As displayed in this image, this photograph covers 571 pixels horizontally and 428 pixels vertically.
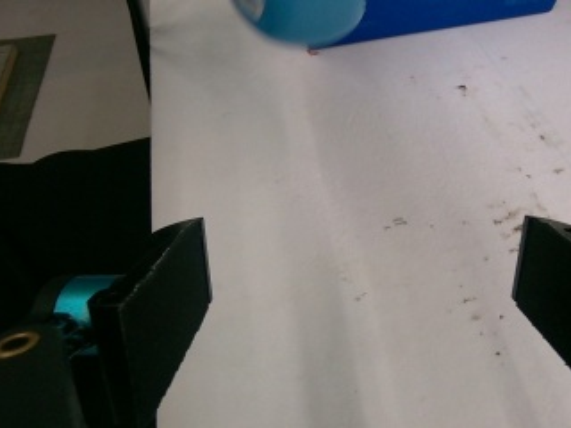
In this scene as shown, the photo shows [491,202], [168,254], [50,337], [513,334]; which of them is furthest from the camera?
[491,202]

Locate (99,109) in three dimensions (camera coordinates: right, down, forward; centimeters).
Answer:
(-64.9, -36.7, 142.0)

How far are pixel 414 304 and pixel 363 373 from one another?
51 mm

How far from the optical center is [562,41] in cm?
32.9

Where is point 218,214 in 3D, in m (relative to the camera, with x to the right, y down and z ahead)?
(-0.045, 0.001, 0.271)

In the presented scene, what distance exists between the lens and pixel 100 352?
0.066 meters

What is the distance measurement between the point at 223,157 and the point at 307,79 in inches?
4.14

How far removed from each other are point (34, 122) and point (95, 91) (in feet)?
0.737

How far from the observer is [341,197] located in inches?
10.58

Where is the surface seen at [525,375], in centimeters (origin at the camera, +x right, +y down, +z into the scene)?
(12.9, 8.7, 19.7)

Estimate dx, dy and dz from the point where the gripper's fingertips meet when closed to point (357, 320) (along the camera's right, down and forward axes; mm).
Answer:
(23, 56, 112)

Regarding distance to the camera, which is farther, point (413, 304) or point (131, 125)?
point (131, 125)

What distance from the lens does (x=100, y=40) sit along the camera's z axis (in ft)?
5.391

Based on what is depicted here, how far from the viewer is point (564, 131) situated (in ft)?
0.910

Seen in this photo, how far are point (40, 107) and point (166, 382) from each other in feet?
5.498

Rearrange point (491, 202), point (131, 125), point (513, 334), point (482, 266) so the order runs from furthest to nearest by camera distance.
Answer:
point (131, 125), point (491, 202), point (482, 266), point (513, 334)

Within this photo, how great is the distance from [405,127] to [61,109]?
1.483 metres

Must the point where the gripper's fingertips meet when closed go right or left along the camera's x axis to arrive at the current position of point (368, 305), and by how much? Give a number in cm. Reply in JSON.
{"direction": "right", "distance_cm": 3.0}

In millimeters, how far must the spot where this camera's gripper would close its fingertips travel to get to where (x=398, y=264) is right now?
140

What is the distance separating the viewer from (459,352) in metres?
0.207

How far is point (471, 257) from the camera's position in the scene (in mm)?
234

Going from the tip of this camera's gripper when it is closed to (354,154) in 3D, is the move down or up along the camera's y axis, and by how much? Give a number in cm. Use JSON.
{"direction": "up", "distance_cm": 5.1}

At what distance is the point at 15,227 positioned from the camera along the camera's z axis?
386 millimetres

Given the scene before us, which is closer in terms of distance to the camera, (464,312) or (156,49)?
(464,312)

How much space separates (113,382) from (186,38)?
0.376 meters

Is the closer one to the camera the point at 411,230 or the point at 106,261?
the point at 411,230

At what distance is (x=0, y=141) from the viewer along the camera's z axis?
1392 mm
